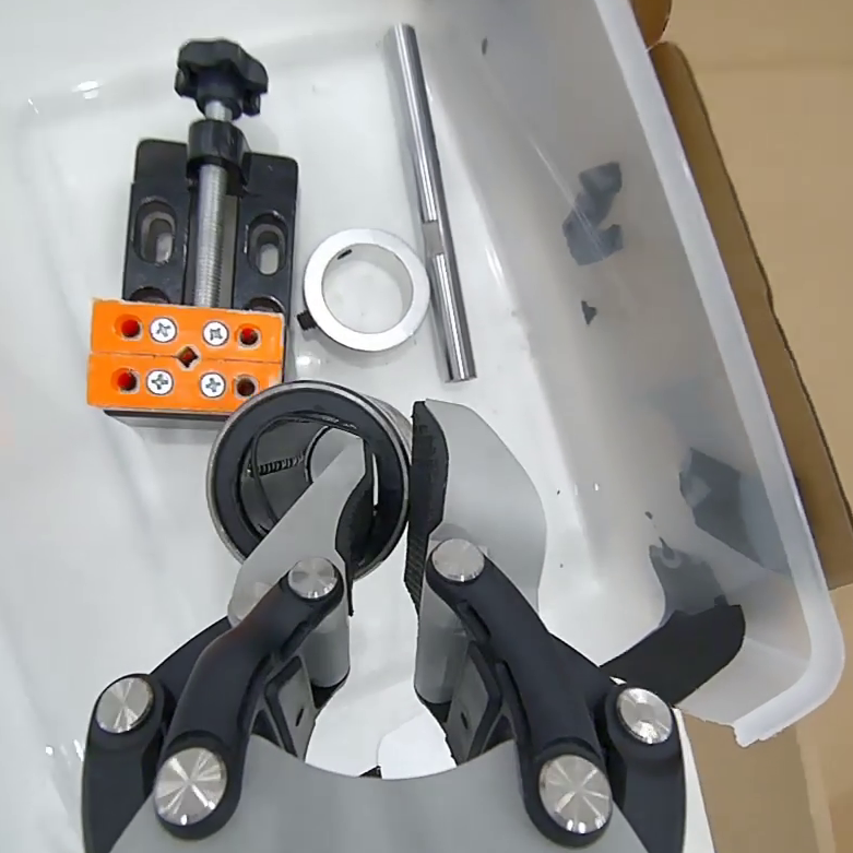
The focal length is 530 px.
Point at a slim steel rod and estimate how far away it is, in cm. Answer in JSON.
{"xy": [425, 197], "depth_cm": 22.1}
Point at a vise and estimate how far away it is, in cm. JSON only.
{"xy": [205, 274], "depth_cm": 18.8}
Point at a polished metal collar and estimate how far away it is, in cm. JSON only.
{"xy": [412, 301], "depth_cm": 21.6}
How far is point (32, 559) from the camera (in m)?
0.19
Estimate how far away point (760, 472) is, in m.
0.14
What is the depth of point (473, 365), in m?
0.22
